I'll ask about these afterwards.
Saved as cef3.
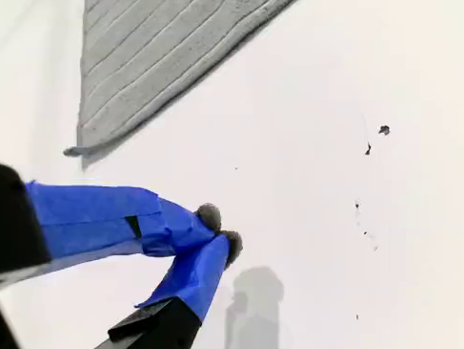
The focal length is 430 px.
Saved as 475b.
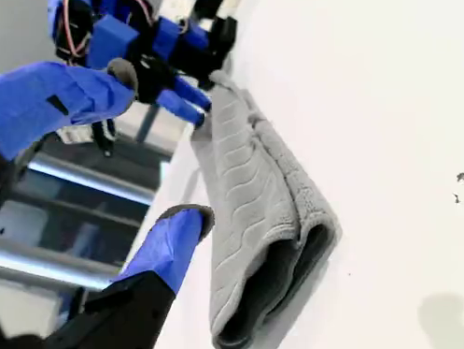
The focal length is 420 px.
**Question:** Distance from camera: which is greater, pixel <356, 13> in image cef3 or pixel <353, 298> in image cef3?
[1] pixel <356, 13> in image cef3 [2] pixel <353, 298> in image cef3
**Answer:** 1

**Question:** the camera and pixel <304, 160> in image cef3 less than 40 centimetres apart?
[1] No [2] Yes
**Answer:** 2

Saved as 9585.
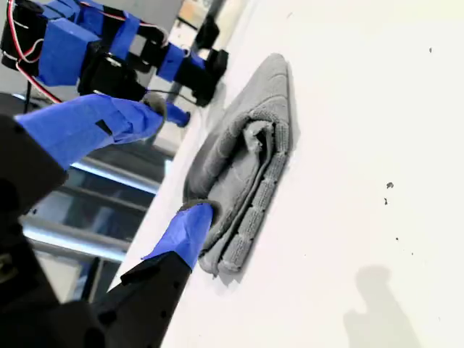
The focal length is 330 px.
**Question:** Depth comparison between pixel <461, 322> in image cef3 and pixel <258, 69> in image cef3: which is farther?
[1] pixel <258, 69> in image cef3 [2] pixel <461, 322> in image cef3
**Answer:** 1

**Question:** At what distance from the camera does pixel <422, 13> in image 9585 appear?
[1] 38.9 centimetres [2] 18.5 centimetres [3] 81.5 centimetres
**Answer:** 2

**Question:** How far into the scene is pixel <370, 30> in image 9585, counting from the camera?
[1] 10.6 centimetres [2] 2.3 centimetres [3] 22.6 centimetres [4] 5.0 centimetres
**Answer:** 3

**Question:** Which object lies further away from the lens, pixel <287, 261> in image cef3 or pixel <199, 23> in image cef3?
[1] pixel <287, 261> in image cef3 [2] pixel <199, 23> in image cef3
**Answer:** 2

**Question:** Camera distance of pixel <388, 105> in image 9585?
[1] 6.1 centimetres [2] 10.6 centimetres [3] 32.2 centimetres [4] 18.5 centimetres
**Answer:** 4

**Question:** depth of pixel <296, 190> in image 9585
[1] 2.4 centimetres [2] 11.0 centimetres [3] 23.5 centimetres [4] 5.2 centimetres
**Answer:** 3

